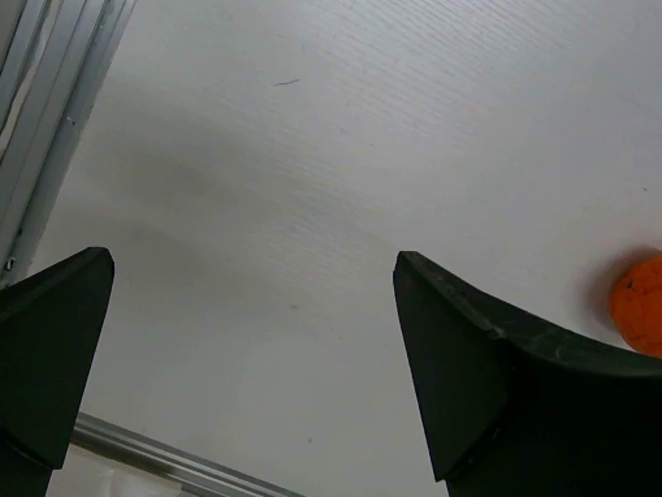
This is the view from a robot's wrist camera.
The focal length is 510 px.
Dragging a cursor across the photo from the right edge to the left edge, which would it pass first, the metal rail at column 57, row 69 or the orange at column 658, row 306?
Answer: the orange
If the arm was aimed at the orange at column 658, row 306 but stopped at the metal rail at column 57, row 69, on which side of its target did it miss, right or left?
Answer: left
